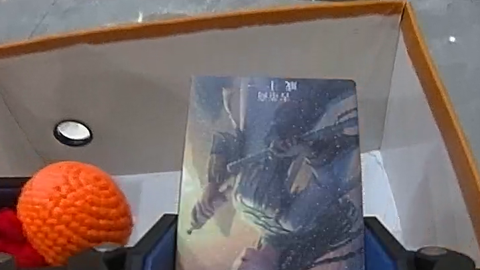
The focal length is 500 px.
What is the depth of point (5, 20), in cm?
113.4
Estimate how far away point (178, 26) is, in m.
0.218
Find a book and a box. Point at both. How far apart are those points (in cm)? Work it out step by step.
Book: at (270, 203), depth ≈ 13.4 cm
Box: at (446, 113), depth ≈ 17.9 cm
Difference in the image plane ≈ 6.9 cm
Depth difference = 17.9 − 13.4 = 4.5 cm
Distance = √(difference in the image plane² + depth difference²) = √(6.9² + 4.5²) = 8.2 cm
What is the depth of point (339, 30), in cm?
22.9
